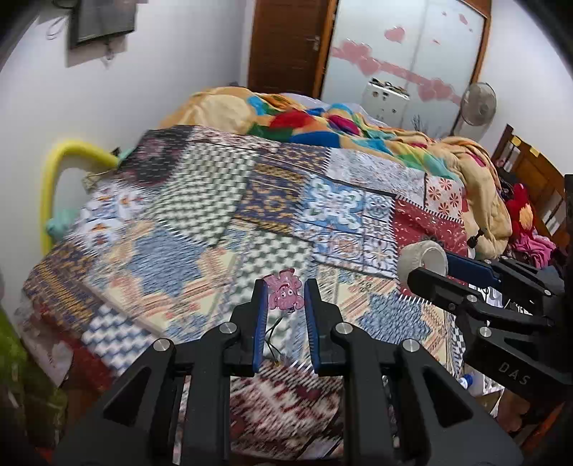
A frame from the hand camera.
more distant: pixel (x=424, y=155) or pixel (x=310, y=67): Pixel (x=310, y=67).
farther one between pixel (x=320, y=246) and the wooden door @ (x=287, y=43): The wooden door @ (x=287, y=43).
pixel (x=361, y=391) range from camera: 0.048m.
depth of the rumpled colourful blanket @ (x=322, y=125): 0.576m.
